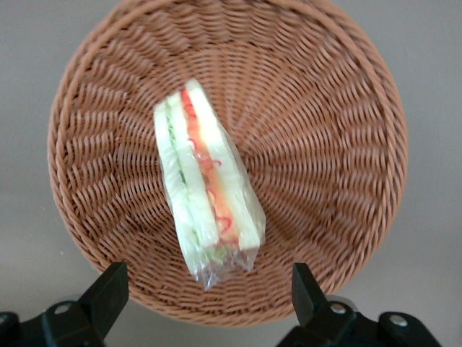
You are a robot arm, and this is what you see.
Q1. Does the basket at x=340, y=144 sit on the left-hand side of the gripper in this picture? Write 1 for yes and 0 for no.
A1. 0

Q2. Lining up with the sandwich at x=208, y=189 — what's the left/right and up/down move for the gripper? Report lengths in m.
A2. 0.003 m to the left / 0.043 m up

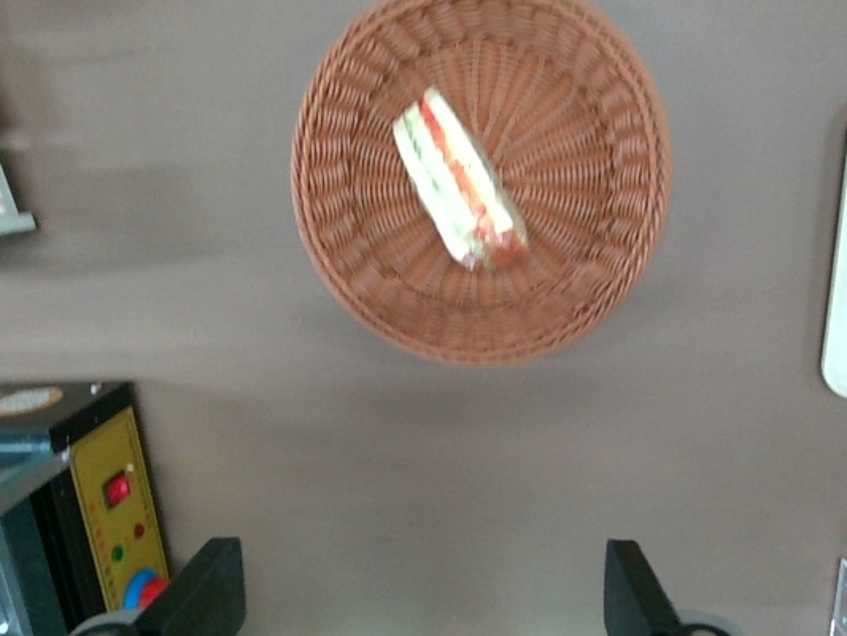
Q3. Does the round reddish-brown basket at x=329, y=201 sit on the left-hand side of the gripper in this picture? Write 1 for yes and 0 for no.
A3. 1

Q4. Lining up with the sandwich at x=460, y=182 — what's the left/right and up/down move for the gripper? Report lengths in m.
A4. 0.004 m to the right / 0.124 m up

